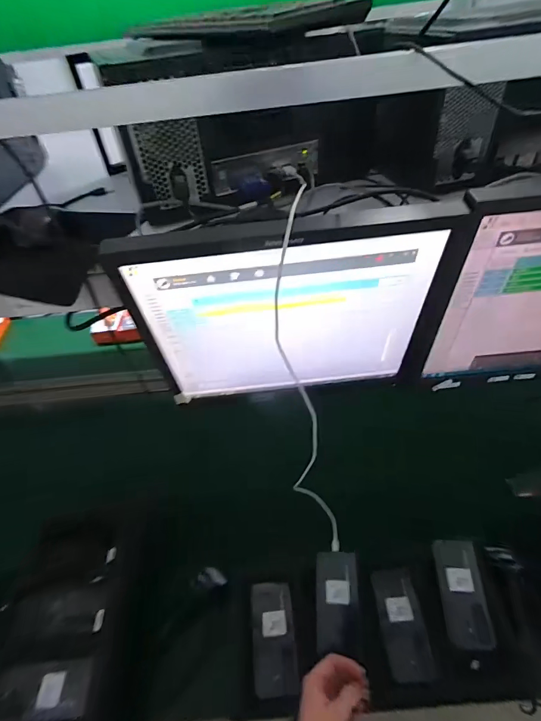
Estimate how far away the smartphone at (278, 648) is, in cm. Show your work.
Edge pixels: (270, 582), (276, 699)
True size across the view ≈ 20.7 cm
Size in pixels = √((276 - 270)² + (699 - 582)²) = 117 px
Focal length ≈ 360 px
Distance = focal length × true size / size in pixels = 360 × 20.7 / 117 = 63.7 cm
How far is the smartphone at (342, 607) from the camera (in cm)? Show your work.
Edge pixels: (336, 551), (340, 653)
True size across the view ≈ 18.4 cm
Size in pixels = √((340 - 336)² + (653 - 551)²) = 102 px
Distance = focal length × true size / size in pixels = 360 × 18.4 / 102 = 64.9 cm
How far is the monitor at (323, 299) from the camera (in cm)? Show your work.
Edge pixels: (100, 264), (467, 219)
True size across the view ≈ 48.4 cm
Size in pixels = √((467 - 100)² + (264 - 219)²) = 370 px
Distance = focal length × true size / size in pixels = 360 × 48.4 / 370 = 47.1 cm
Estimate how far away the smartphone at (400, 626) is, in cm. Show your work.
Edge pixels: (387, 570), (417, 684)
True size across the view ≈ 20.5 cm
Size in pixels = √((417 - 387)² + (684 - 570)²) = 118 px
Distance = focal length × true size / size in pixels = 360 × 20.5 / 118 = 62.5 cm
